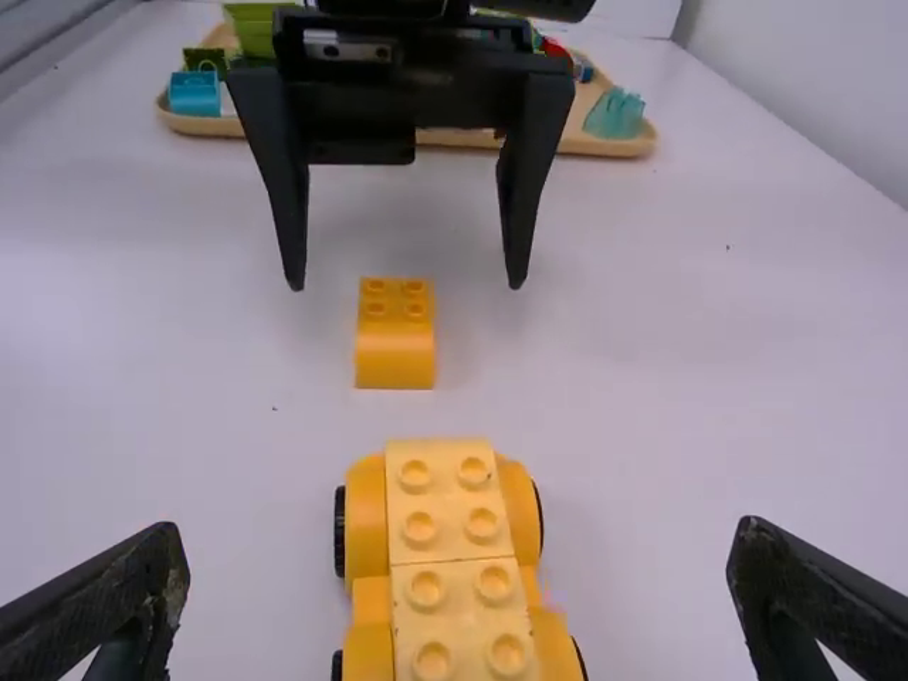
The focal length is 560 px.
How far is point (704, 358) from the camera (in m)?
0.264
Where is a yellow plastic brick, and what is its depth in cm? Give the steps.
Pixel: (395, 322)
Edge pixels: (356, 333), (433, 333)
Apparent size = 433 - 356 = 77 px
Real size ~ 3.1 cm
Depth = focal length * real size / apparent size = 560 * 3.1 / 77 = 22.5 cm
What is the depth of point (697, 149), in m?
0.459
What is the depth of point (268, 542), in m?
0.176
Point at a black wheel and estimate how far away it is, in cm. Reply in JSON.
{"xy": [342, 490], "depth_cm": 16.2}
